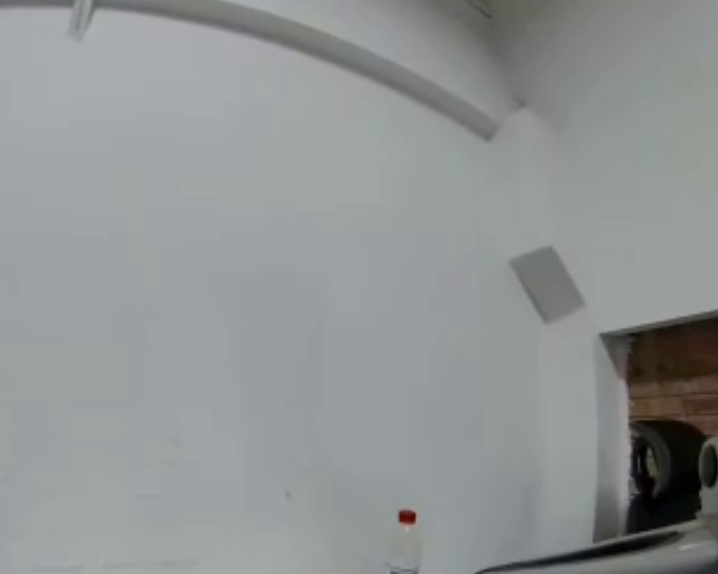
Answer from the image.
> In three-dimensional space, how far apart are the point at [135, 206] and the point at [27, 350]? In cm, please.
33 cm
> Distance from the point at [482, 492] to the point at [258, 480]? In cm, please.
59 cm
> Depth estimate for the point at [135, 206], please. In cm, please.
61 cm
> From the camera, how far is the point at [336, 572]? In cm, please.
54 cm
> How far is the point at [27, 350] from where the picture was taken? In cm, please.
42 cm
